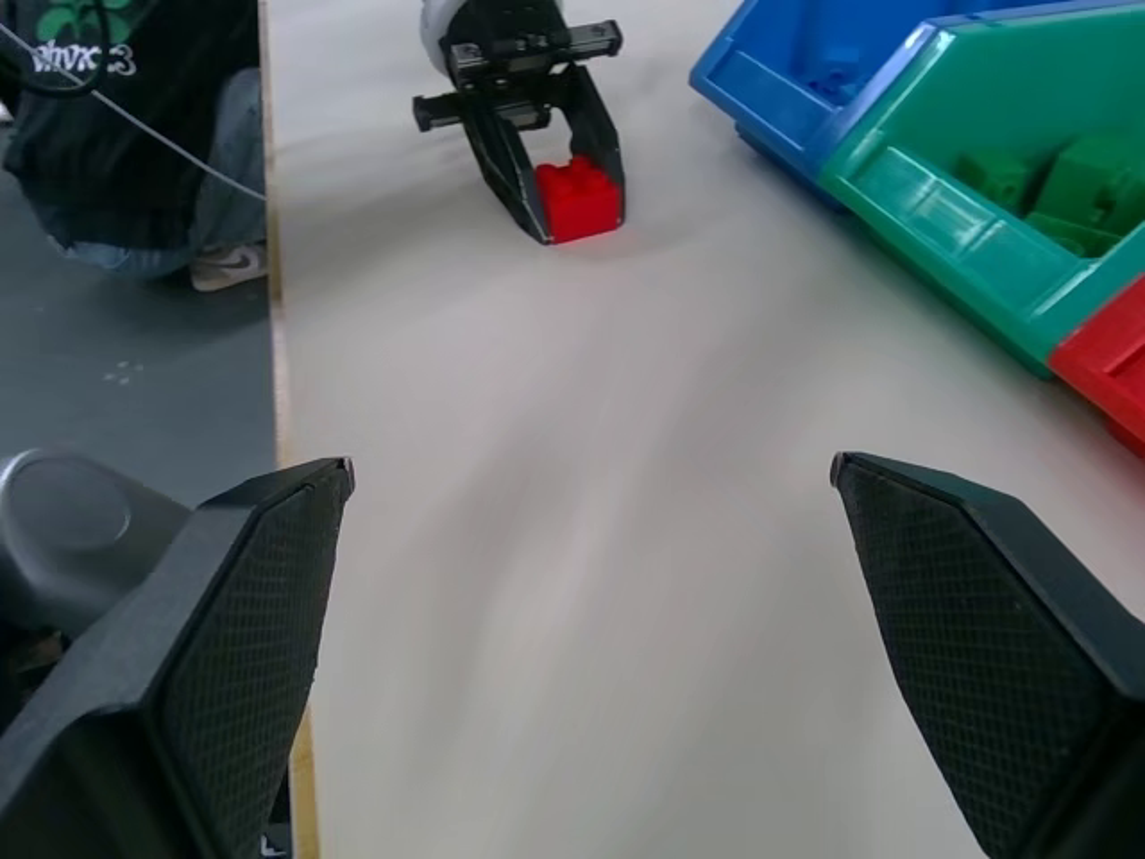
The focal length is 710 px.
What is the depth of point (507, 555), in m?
0.183
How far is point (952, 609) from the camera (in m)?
0.074
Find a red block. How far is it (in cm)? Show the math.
Location: (578, 192)
Edge pixels: (544, 206), (617, 187)
Span in the image = sqrt((617 - 544)**2 + (206 - 187)**2) = 75 px
Real span ~ 3.2 cm
Depth = focal length * real span / span in the image = 710 * 3.2 / 75 = 30.3 cm
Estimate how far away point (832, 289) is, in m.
0.259
